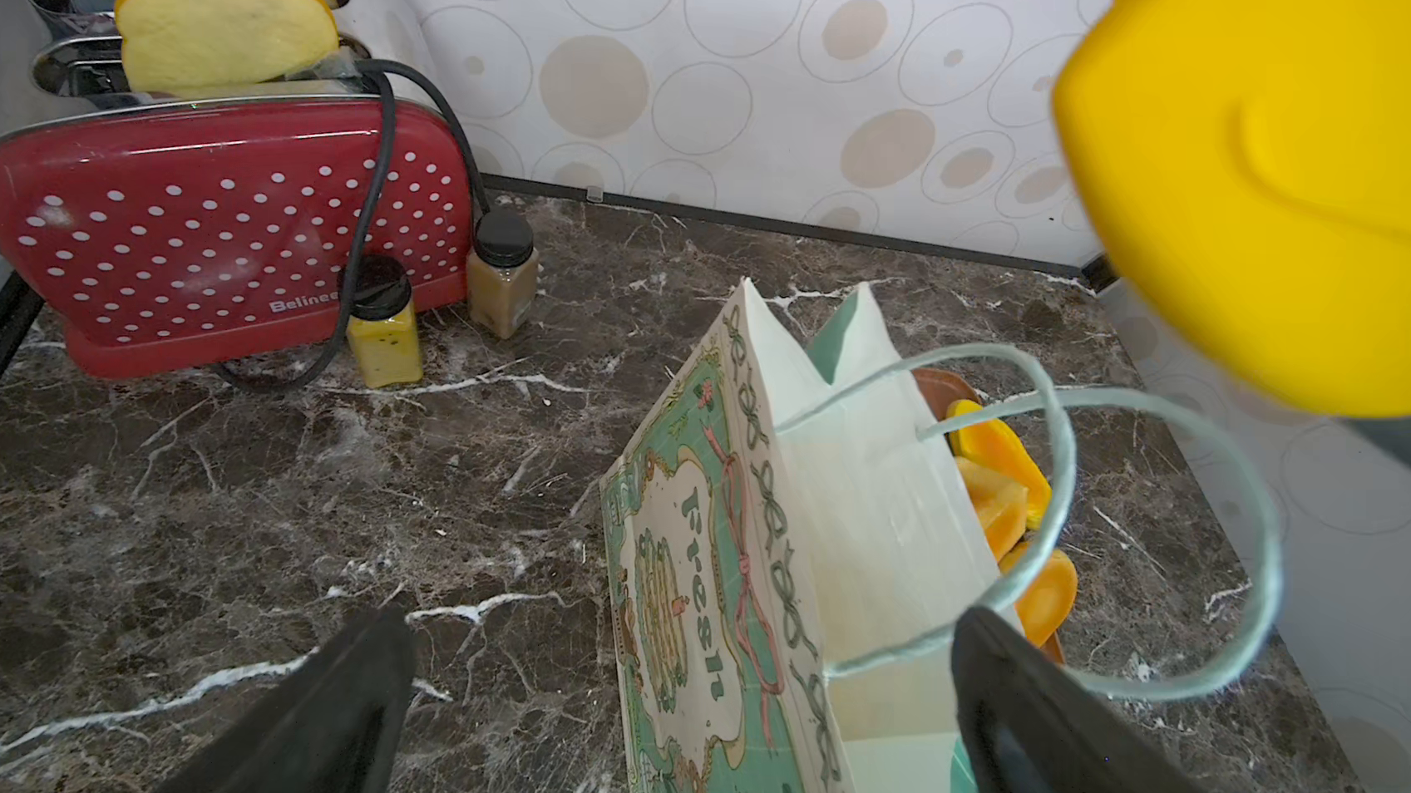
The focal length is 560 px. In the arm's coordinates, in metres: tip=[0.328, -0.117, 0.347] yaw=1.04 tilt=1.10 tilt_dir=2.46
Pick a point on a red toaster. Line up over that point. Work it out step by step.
Red toaster: pixel (174, 214)
Going straight down, the gripper lands at: (522, 712)
Offset right in the image ≈ -0.232 m
Offset up in the image ≈ 0.209 m
Image right, in the arm's axes = (cos(yaw), sin(yaw)) = (cos(1.04), sin(1.04)) = (0.506, 0.862)
Image up, in the arm's axes = (-sin(yaw), cos(yaw)) = (-0.862, 0.506)
Move = offset right · image right + offset up · image up = -0.232 · (0.506, 0.862) + 0.209 · (-0.862, 0.506) = (-0.298, -0.094) m
Goal = tip + move = (0.328, -0.117) + (-0.298, -0.094) = (0.030, -0.211) m
Distance to move = √((-0.298)² + (-0.094)²) = 0.312 m
Lined up before moving (within 0.02 m)? 0.312 ≥ 0.02, so no
